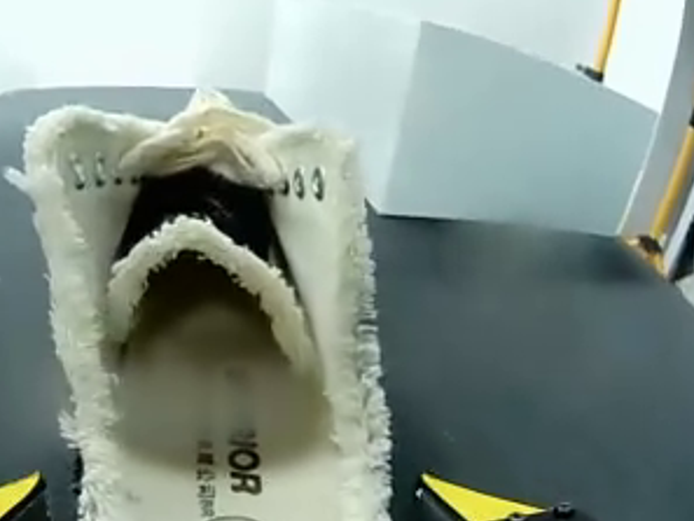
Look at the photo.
depth of the insole at (223, 463) (centimeters) ... 12.4
depth of the spot at pixel (604, 213) (centimeters) ... 44.3
depth of the spot at pixel (508, 484) (centimeters) ... 17.2
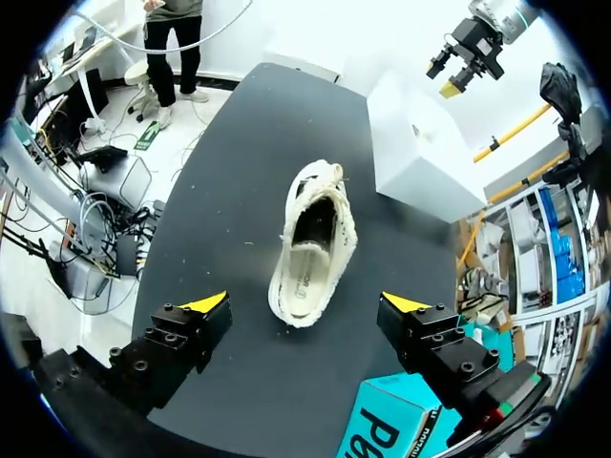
depth of the insole at (304, 277) (centimeters) ... 28.7
depth of the spot at pixel (441, 271) (centimeters) ... 41.6
depth of the spot at pixel (367, 260) (centimeters) ... 35.5
